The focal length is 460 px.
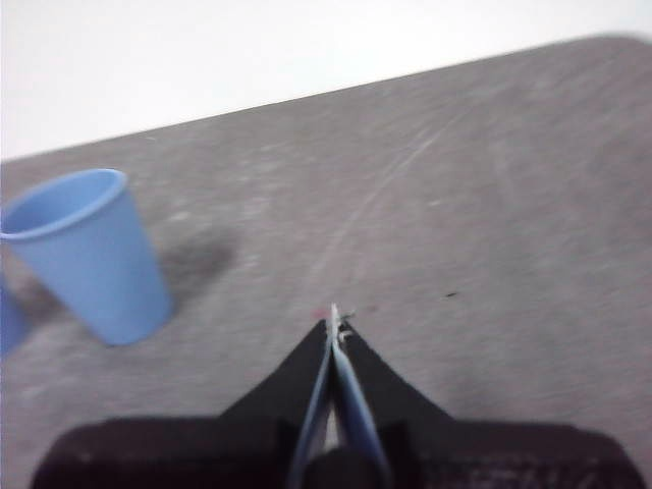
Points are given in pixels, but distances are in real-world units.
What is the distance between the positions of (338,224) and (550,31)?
1.718 feet

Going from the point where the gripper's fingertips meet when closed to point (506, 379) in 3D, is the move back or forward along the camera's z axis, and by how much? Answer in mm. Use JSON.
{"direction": "forward", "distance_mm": 108}

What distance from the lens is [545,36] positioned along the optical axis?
69.2 centimetres

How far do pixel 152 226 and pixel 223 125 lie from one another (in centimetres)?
28.0

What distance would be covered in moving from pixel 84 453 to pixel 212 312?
0.296m

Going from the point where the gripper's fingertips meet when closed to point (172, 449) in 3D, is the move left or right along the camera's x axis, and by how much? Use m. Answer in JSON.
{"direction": "left", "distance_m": 0.018}

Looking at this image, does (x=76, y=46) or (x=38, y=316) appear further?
(x=76, y=46)

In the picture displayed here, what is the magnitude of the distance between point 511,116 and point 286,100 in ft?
1.218

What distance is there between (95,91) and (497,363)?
73.2 centimetres

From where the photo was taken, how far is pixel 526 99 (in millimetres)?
535

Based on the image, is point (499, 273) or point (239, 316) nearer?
point (499, 273)

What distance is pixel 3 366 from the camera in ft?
1.122

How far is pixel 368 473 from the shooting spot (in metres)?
0.067

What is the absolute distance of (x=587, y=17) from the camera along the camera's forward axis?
2.222 ft

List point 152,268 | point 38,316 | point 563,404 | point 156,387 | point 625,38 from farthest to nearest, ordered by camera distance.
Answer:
point 625,38, point 38,316, point 152,268, point 156,387, point 563,404

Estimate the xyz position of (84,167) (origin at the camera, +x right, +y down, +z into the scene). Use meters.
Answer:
(-0.367, -0.111, 0.678)

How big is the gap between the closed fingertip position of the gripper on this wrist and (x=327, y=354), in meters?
0.025

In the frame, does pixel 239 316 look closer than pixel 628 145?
Yes

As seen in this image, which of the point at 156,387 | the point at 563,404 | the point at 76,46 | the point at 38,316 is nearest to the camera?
the point at 563,404

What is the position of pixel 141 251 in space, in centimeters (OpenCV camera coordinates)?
(-13.1, 0.6, 31.3)

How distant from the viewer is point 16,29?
67.3 cm

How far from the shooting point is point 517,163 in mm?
419

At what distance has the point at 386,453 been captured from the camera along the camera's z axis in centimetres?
7.0

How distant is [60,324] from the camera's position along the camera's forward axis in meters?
0.369

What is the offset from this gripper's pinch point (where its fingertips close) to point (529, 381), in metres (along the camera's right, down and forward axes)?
(0.101, 0.046, 0.104)

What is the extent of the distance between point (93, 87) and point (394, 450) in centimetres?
81.2

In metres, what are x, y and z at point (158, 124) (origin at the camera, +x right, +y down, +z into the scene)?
(-0.290, -0.195, 0.761)
